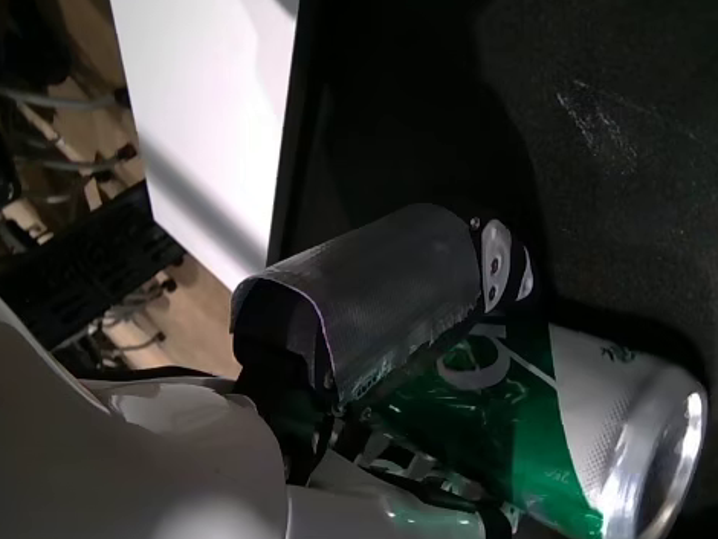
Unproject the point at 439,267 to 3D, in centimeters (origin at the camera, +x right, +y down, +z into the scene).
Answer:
(1.8, 0.0, 13.7)

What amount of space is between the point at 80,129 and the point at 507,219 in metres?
2.516

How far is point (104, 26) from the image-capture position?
1.723 meters

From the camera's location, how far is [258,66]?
0.205 m

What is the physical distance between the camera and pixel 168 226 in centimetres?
35.5

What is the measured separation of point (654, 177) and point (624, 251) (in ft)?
0.070

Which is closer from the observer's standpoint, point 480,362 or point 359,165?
point 480,362

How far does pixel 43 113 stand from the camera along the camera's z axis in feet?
8.410

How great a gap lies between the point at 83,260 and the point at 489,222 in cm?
26.6

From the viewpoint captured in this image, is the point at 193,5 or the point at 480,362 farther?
the point at 193,5

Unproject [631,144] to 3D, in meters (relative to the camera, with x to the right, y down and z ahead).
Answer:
(0.057, -0.026, 0.123)

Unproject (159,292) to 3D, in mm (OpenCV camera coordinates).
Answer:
(-992, 120, 3130)

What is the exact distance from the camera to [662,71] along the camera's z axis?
0.361 ft

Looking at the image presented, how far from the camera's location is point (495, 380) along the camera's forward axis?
0.487 ft

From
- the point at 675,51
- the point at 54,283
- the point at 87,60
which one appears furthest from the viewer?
the point at 87,60

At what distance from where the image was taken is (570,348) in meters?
0.146

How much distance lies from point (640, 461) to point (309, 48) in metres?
0.140

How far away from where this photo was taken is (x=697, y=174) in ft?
0.379

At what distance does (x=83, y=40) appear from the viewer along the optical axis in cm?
186.9

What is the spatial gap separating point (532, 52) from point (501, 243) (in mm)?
44

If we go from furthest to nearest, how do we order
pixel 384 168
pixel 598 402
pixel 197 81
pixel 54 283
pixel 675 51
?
pixel 54 283 → pixel 197 81 → pixel 384 168 → pixel 598 402 → pixel 675 51

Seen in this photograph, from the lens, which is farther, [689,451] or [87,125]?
[87,125]
